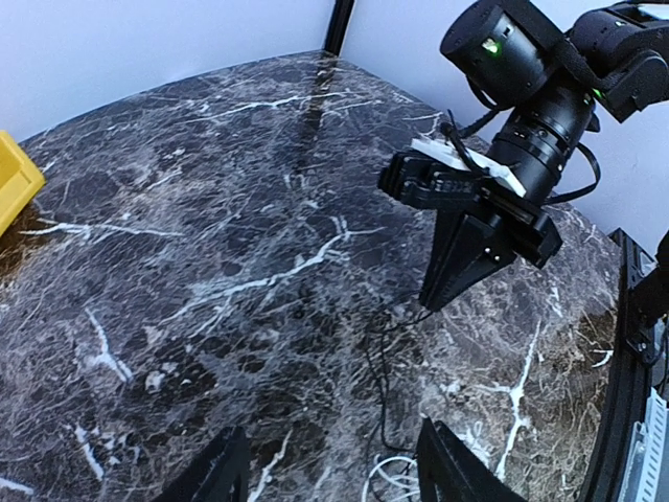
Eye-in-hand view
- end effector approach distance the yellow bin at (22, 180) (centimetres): 19
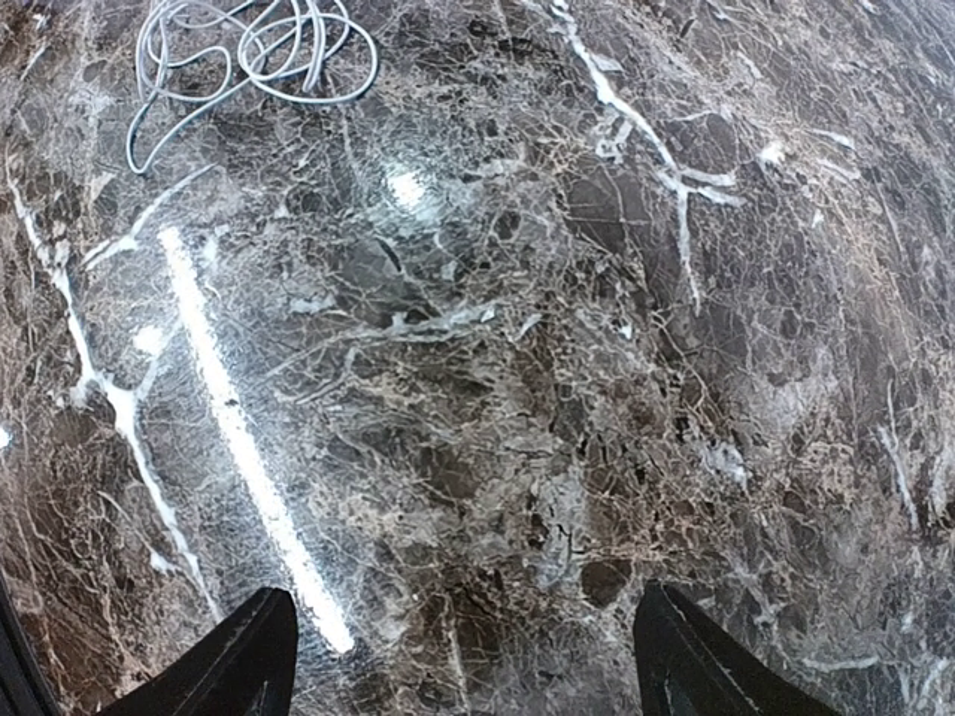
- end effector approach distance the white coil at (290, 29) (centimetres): 17
